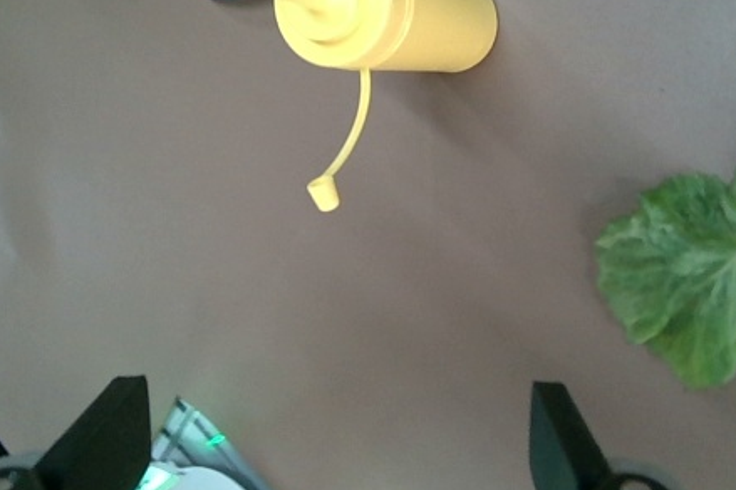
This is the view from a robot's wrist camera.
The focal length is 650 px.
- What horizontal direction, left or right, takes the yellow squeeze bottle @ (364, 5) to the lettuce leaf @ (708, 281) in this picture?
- right
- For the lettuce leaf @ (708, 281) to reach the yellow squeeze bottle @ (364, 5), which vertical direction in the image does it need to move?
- up
